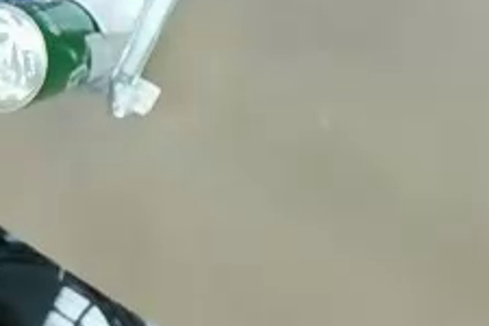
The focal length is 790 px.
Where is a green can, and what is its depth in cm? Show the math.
Pixel: (18, 55)
Endpoints: (14, 2), (45, 97)
Size in the image = √((45 - 14)² + (97 - 2)²) = 100 px
Physical size ≈ 4.7 cm
Depth = focal length · physical size / size in the image = 790 · 4.7 / 100 = 37.1 cm
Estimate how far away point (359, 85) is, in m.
0.474
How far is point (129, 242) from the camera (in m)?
0.524
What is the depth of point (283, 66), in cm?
47.9
